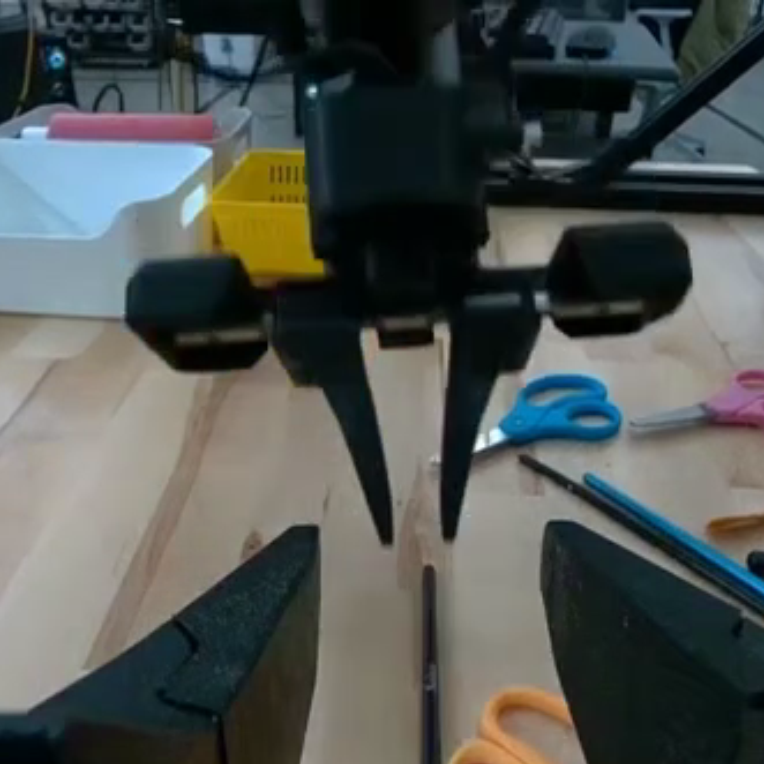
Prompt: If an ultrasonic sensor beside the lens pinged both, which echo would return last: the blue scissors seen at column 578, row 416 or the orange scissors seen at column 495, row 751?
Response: the blue scissors

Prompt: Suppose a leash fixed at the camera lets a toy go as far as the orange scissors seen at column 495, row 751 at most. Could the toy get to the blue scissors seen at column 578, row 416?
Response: no

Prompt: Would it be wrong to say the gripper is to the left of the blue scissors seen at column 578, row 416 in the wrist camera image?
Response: no

